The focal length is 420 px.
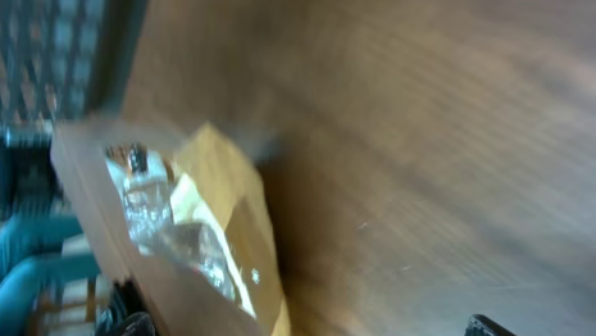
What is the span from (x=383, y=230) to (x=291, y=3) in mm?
159

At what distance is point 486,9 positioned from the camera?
18.2cm

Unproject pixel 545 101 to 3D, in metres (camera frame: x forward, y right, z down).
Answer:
(0.164, 0.099, -0.026)

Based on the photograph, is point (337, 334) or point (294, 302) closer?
point (337, 334)

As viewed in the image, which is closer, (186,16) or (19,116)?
(186,16)

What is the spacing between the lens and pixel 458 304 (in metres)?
0.189

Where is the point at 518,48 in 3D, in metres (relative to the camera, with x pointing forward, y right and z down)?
(0.172, 0.092, -0.050)

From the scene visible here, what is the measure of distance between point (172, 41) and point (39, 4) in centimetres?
12.0

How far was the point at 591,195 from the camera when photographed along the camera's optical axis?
0.499ft

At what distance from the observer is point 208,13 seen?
349 mm

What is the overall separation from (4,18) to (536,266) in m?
0.445

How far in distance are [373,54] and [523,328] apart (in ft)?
0.494

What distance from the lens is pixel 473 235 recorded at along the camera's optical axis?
184 mm

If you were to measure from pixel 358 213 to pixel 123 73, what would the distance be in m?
0.359

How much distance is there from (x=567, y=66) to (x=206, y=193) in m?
0.167

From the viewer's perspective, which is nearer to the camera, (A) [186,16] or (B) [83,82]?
(A) [186,16]

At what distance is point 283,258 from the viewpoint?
0.278 meters

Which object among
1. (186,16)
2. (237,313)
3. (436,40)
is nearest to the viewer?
(436,40)

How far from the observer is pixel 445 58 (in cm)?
19.6

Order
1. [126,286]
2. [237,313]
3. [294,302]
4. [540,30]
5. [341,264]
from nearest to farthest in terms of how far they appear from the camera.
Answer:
[540,30] → [341,264] → [294,302] → [237,313] → [126,286]

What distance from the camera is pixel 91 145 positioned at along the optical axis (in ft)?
1.843

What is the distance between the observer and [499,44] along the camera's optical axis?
178 mm

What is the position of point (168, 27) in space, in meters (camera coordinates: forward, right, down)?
(0.401, -0.122, -0.133)
